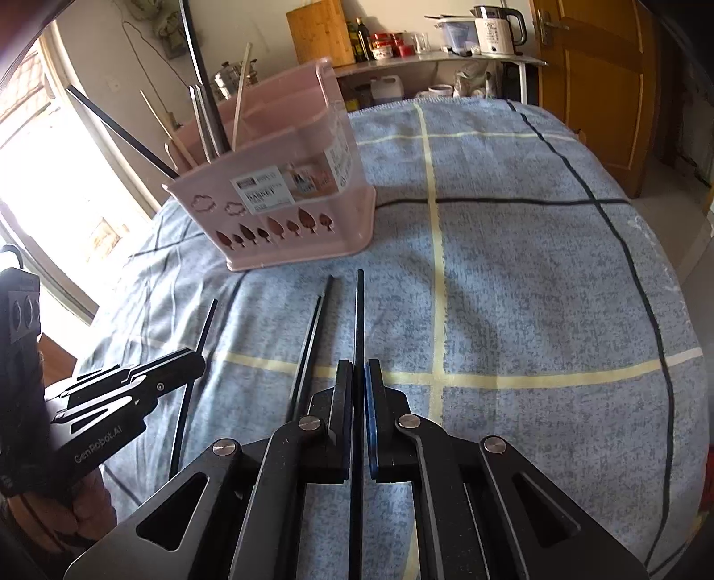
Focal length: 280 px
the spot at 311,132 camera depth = 0.14 m
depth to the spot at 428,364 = 0.15 m
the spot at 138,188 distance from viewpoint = 1.02 m
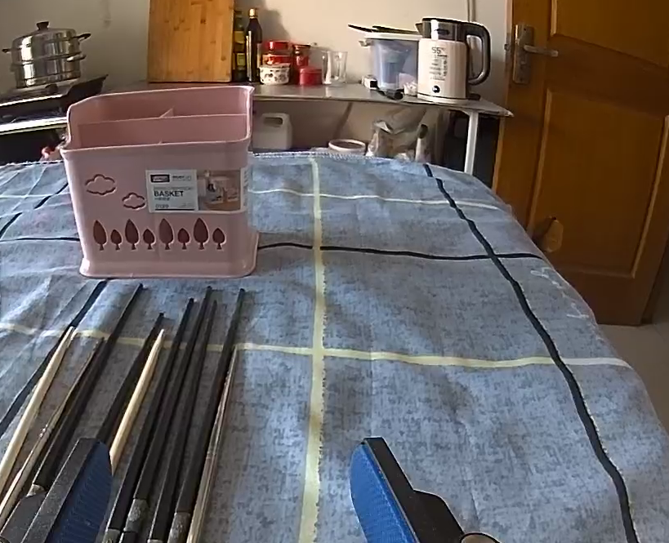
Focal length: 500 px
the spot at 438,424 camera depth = 0.26 m
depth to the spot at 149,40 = 1.57 m
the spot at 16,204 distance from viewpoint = 0.54 m
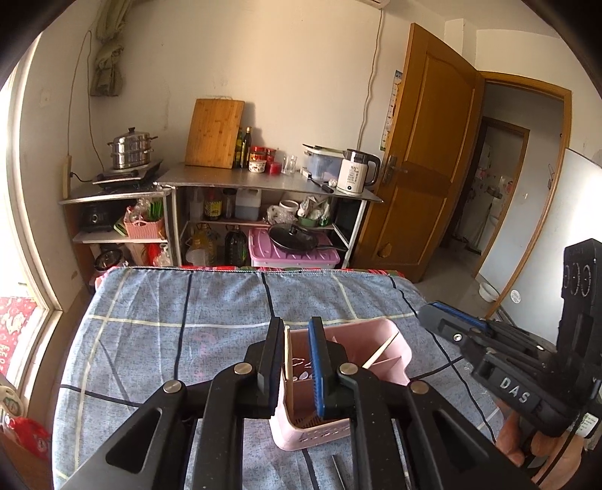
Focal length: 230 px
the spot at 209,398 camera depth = 0.06 m
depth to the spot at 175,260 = 1.17 m
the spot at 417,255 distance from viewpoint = 1.72 m
